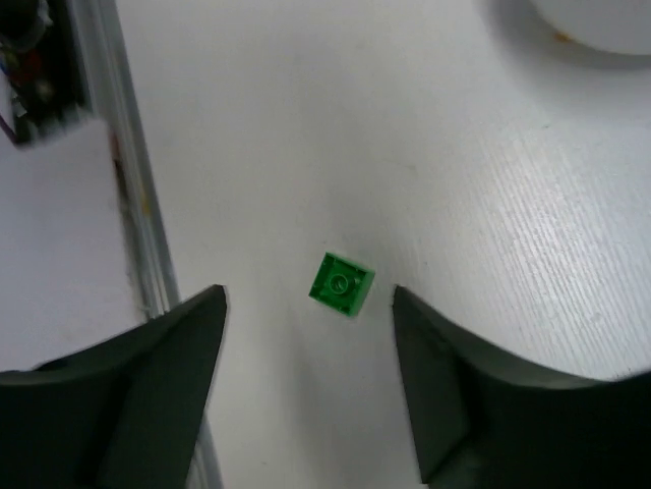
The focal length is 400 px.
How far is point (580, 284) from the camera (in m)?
0.230
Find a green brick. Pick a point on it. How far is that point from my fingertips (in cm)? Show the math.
Where the fingertips would meet: at (308, 295), depth ≈ 14.9 cm
Green brick: at (342, 282), depth ≈ 26.3 cm
Ahead = object depth - fingertip depth = 26.3 - 14.9 = 11.4 cm
Right of the fingertips ≈ 1.7 cm
Down from the fingertips ≈ 0.4 cm
Distance = √(ahead² + right² + down²) = √(11.4² + 1.7² + 0.4²) = 11.5 cm
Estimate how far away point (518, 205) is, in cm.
24.4
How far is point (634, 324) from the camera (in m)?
0.220
